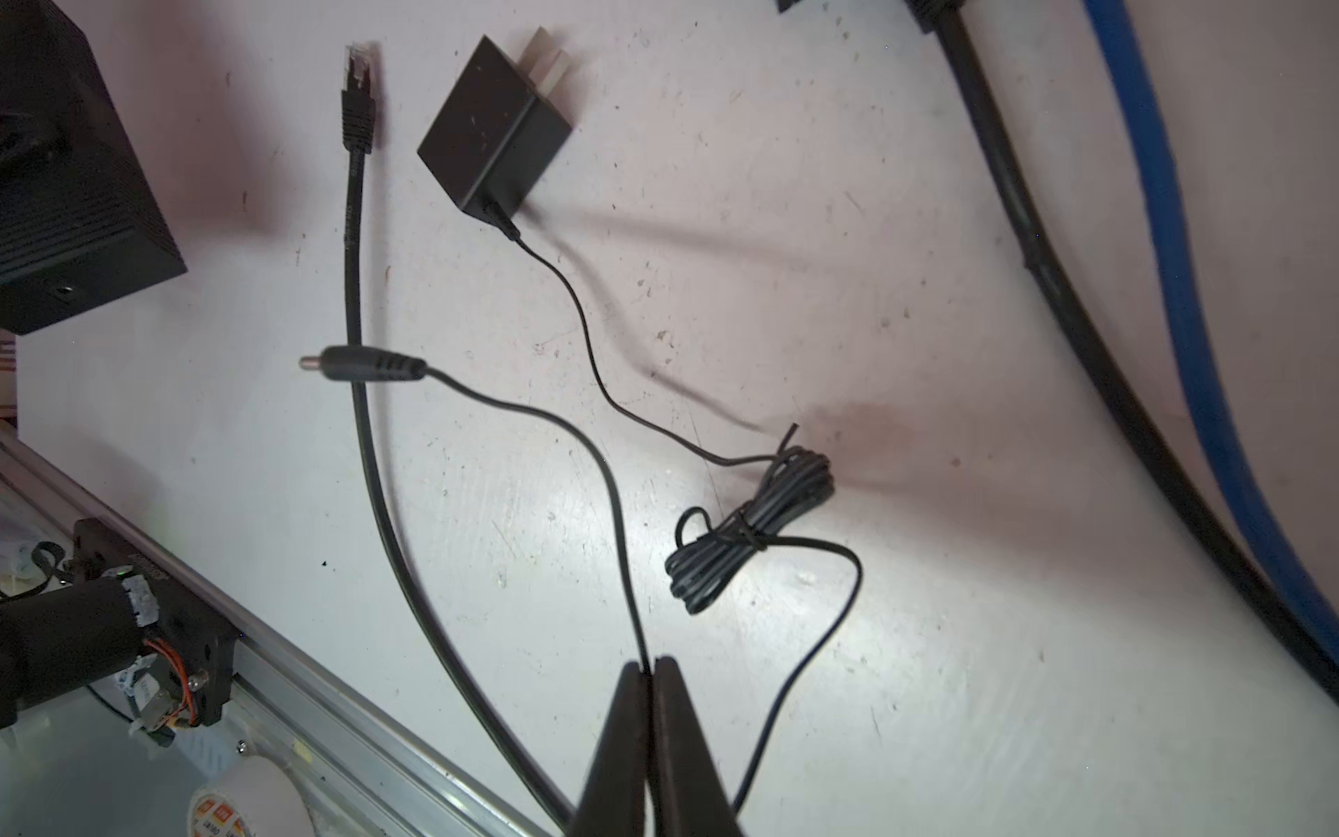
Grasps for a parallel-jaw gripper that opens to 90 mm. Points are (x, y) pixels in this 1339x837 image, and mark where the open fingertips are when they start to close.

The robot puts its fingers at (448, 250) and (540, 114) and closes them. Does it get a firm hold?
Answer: No

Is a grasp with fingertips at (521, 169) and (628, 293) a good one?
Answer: No

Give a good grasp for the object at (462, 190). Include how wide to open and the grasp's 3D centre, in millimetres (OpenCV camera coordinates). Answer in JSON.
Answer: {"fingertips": [[465, 229], [566, 68]], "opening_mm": 72, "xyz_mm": [-53, -98, 188]}

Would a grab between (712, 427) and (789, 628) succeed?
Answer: Yes

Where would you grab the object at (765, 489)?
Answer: [[711, 476], [789, 565]]

